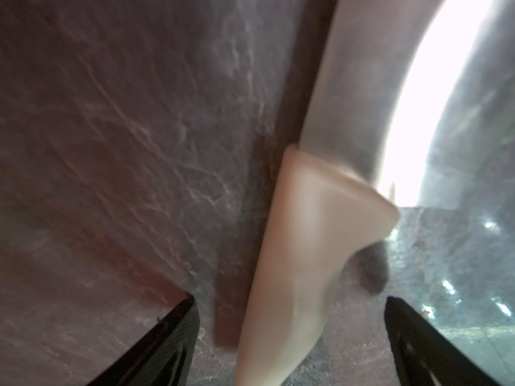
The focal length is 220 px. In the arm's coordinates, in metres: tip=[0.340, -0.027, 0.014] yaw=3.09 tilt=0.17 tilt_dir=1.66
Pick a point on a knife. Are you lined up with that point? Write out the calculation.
Knife: at (358, 169)
Spot straight below the gripper: (290, 298)
Error right in the image ≈ 0.020 m
Error up in the image ≈ 0.063 m
Image right, in the arm's axes = (cos(yaw), sin(yaw)) = (cos(3.09), sin(3.09)) = (-0.999, 0.052)
Image up, in the arm's axes = (-sin(yaw), cos(yaw)) = (-0.052, -0.999)
Move = error right · image right + error up · image up = 0.020 · (-0.999, 0.052) + 0.063 · (-0.052, -0.999) = (-0.023, -0.062) m
New position = tip + move = (0.340, -0.027) + (-0.023, -0.062) = (0.317, -0.089) m
Length of the move = √((-0.023)² + (-0.062)²) = 0.066 m
Lined up (within 0.02 m)? 0.066 ≥ 0.02, so no
